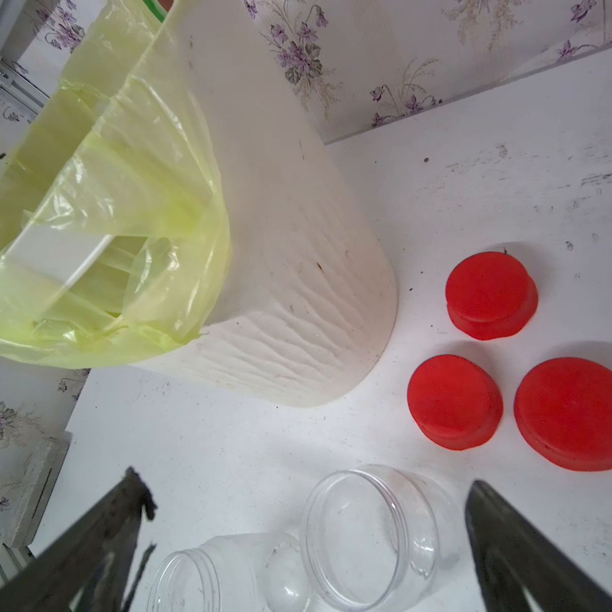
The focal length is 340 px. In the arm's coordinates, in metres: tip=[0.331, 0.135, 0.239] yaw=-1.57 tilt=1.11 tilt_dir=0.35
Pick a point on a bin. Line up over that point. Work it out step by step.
Bin: pixel (283, 264)
Spot straight below the gripper: (474, 516)
Offset right in the image ≈ -0.048 m
Offset up in the image ≈ 0.125 m
Image right, in the arm's axes = (cos(yaw), sin(yaw)) = (cos(-1.57), sin(-1.57)) = (0.001, -1.000)
Image up, in the arm's axes = (-sin(yaw), cos(yaw)) = (1.000, 0.001)
Move = offset right · image right + offset up · image up = -0.048 · (0.001, -1.000) + 0.125 · (1.000, 0.001) = (0.125, 0.048) m
Goal = tip + move = (0.331, 0.135) + (0.125, 0.048) = (0.456, 0.183) m
Length of the move = √(0.125² + 0.048²) = 0.134 m
Lined up before the move (within 0.02 m)? 0.134 ≥ 0.02, so no
